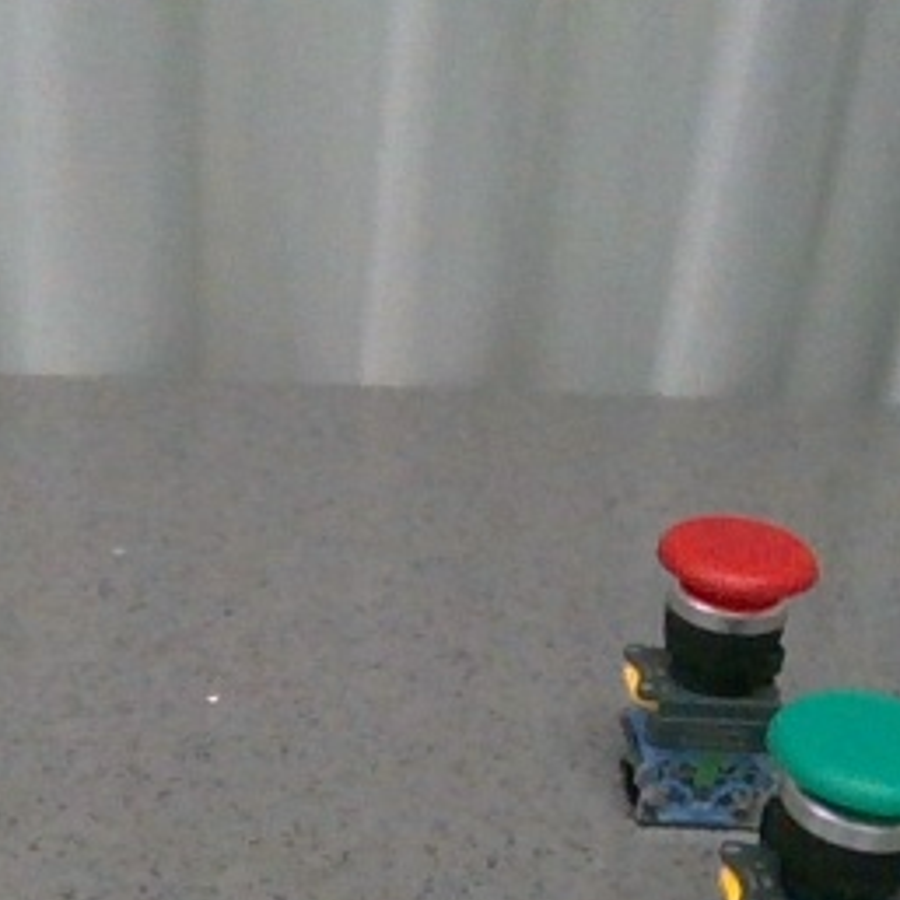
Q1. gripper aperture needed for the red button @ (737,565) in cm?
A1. around 3.6 centimeters

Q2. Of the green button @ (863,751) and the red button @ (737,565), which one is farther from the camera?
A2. the red button

